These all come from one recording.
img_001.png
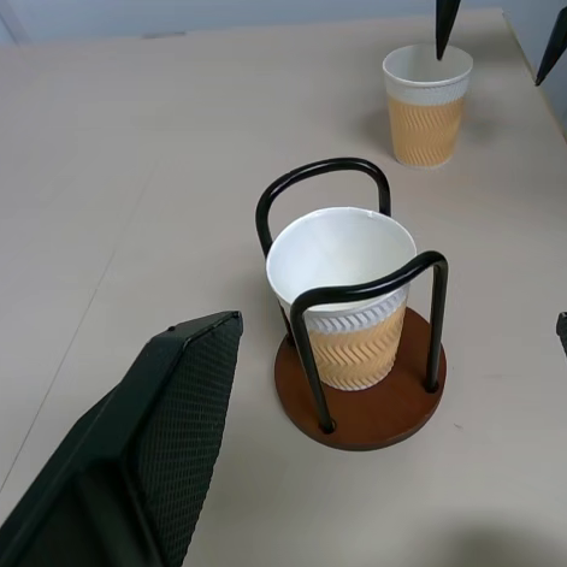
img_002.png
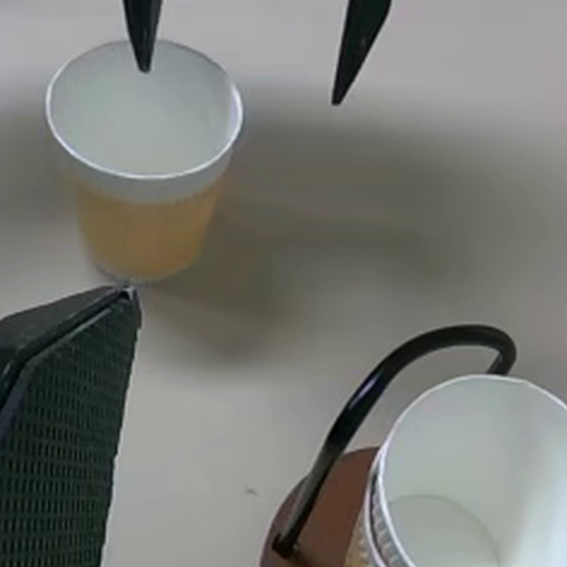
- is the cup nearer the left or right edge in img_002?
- left
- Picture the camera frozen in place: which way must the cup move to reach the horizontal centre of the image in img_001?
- left
